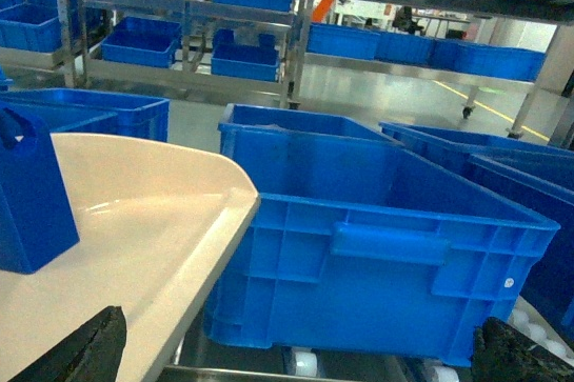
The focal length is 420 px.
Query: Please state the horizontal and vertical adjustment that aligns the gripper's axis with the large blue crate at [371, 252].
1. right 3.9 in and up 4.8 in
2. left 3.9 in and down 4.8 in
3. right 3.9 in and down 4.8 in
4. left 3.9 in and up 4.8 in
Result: 3
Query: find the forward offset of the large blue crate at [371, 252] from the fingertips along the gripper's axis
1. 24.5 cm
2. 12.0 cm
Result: 1
